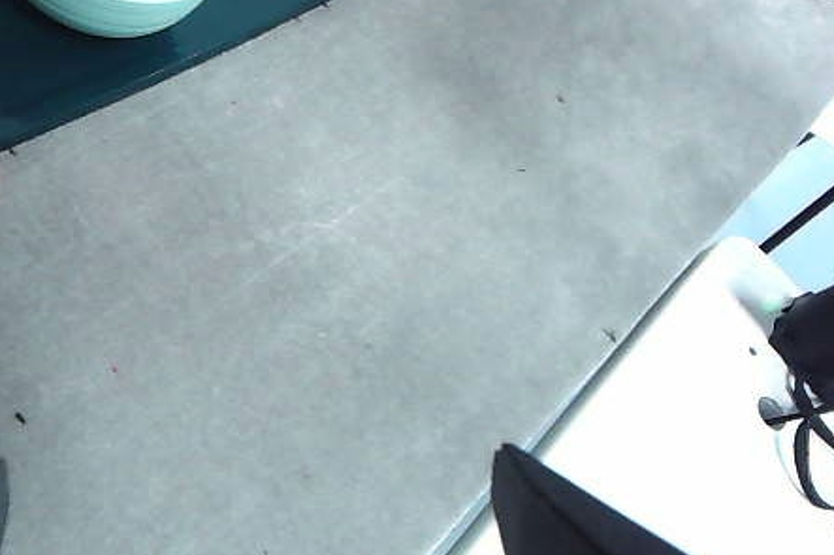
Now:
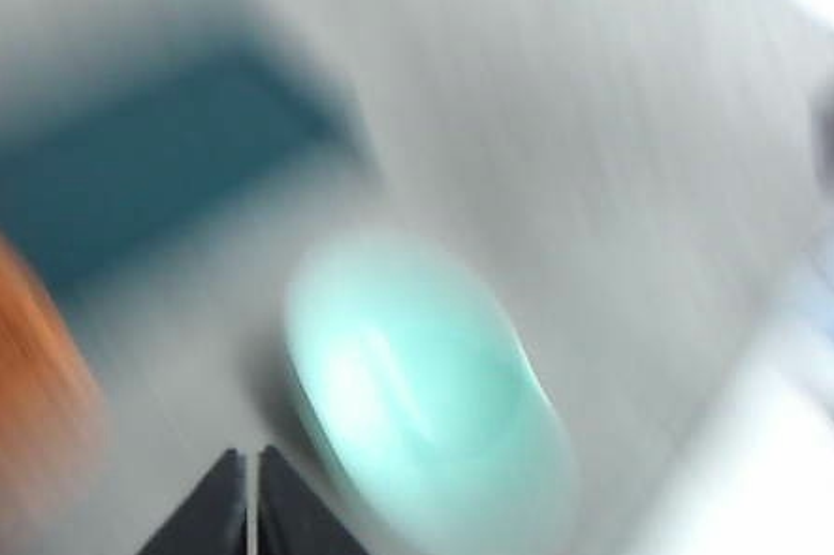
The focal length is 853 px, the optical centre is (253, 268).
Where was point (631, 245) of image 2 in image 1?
[593, 116]
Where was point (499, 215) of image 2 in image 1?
[467, 67]
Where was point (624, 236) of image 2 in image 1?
[587, 105]
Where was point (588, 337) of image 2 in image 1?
[539, 209]
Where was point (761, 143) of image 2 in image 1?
[731, 24]
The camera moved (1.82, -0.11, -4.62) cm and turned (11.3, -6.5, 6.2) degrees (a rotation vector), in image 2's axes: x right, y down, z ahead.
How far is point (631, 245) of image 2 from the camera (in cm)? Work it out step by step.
Same point in image 1: (593, 116)
Lens distortion: small
With the camera's turn undone = (593, 116) rotated by (-11.3, 6.5, -6.2) degrees = (692, 240)
Disparity in x = 692 - 631 = 61 px
Pixels from centre = 692 - 253 = 439 px
Depth = (focal length * move right - pixels from centre * move ahead) / disparity = (853 * 1.82 - 439 * (-4.62)) / 61 = (1552.46 - (-2028.18)) / 61 = 3580.64 / 61 = 58.7 cm
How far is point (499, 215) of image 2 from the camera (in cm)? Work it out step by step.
Same point in image 1: (467, 67)
Lens distortion: small
With the camera's turn undone = (467, 67) rotated by (-11.3, 6.5, -6.2) degrees = (551, 208)
Disparity in x = 551 - 499 = 52 px
Pixels from centre = 551 - 253 = 298 px
Depth = (focal length * move right - pixels from centre * move ahead) / disparity = (853 * 1.82 - 298 * (-4.62)) / 52 = (1552.46 - (-1376.76)) / 52 = 2929.22 / 52 = 56.3 cm
